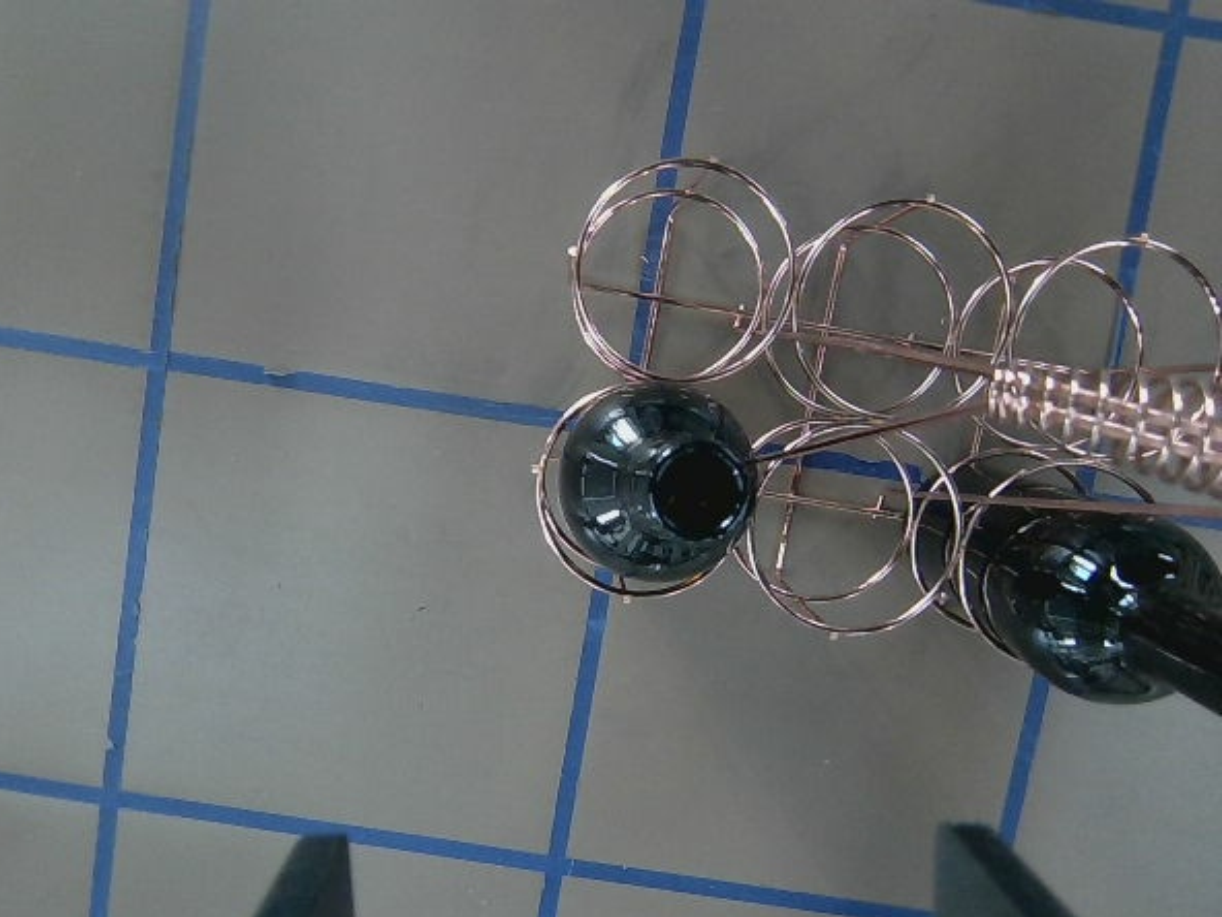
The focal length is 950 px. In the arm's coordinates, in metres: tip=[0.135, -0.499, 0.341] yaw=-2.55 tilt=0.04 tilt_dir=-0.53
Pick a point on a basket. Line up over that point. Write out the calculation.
Basket: pixel (884, 337)
Spot straight below the gripper: (602, 569)
Error right in the picture ≈ 0.145 m
Error up in the picture ≈ 0.118 m
Picture right, in the arm's axes = (cos(yaw), sin(yaw)) = (cos(-2.55), sin(-2.55)) = (-0.830, -0.558)
Picture up, in the arm's axes = (-sin(yaw), cos(yaw)) = (0.558, -0.830)
Move = error right * picture right + error up * picture up = 0.145 * (-0.830, -0.558) + 0.118 * (0.558, -0.830) = (-0.055, -0.179) m
New position = tip + move = (0.135, -0.499) + (-0.055, -0.179) = (0.080, -0.678) m
Length of the move = sqrt((-0.055)^2 + (-0.179)^2) = 0.187 m
Lined up already (within 0.02 m)? 0.187 >= 0.02, so no
